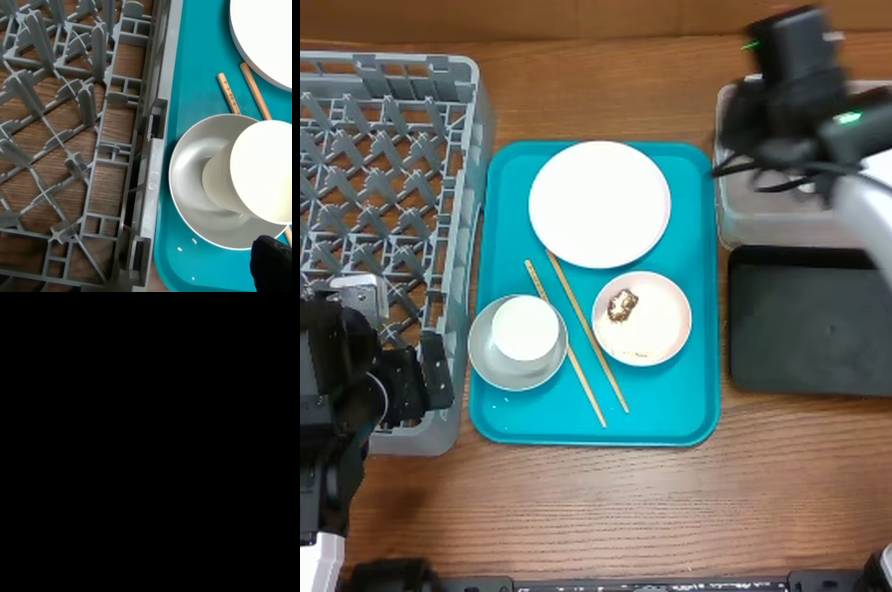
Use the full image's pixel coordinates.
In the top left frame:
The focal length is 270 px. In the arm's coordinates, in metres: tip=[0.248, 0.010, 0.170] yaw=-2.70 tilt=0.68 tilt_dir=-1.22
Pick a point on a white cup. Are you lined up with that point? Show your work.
White cup: pixel (276, 170)
Going straight down, the gripper lands at: (107, 224)
Offset right in the picture: about 0.126 m
Offset up in the picture: about 0.044 m
Picture right, in the arm's axes = (cos(yaw), sin(yaw)) = (cos(-2.70), sin(-2.70)) = (-0.904, -0.427)
Picture up, in the arm's axes = (-sin(yaw), cos(yaw)) = (0.427, -0.904)
Move = offset right * picture right + offset up * picture up = 0.126 * (-0.904, -0.427) + 0.044 * (0.427, -0.904) = (-0.095, -0.094) m
New position = tip + move = (0.248, 0.010) + (-0.095, -0.094) = (0.153, -0.084) m
Length of the move = sqrt((-0.095)^2 + (-0.094)^2) = 0.134 m
Lined up (within 0.02 m)? 0.134 >= 0.02, so no
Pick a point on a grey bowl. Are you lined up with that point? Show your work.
Grey bowl: pixel (197, 183)
Going straight down, the gripper lands at: (107, 224)
Offset right in the picture: about 0.093 m
Offset up in the picture: about 0.041 m
Picture right, in the arm's axes = (cos(yaw), sin(yaw)) = (cos(-2.70), sin(-2.70)) = (-0.904, -0.427)
Picture up, in the arm's axes = (-sin(yaw), cos(yaw)) = (0.427, -0.904)
Move = offset right * picture right + offset up * picture up = 0.093 * (-0.904, -0.427) + 0.041 * (0.427, -0.904) = (-0.067, -0.077) m
New position = tip + move = (0.248, 0.010) + (-0.067, -0.077) = (0.181, -0.067) m
Length of the move = sqrt((-0.067)^2 + (-0.077)^2) = 0.102 m
Lined up (within 0.02 m)? 0.102 >= 0.02, so no
